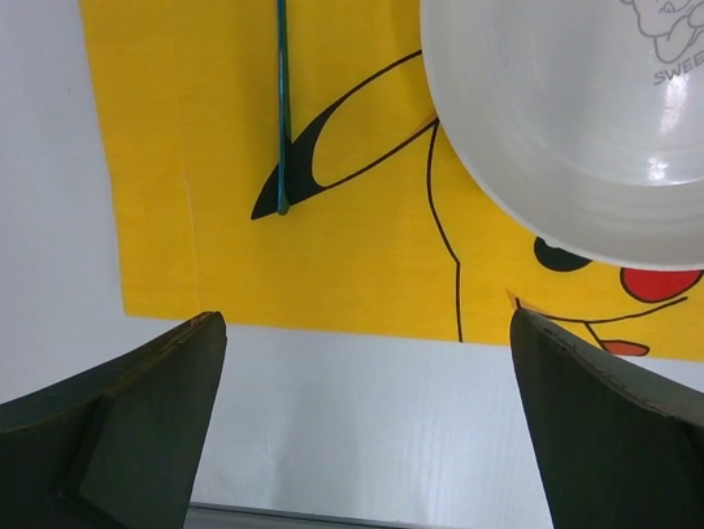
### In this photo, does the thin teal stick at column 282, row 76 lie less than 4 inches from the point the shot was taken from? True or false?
False

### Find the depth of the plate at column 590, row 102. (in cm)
20.3

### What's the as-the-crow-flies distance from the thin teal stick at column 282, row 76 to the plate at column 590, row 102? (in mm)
130

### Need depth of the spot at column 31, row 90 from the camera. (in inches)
9.8

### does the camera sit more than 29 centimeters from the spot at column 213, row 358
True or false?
False

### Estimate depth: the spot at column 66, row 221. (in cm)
27.4

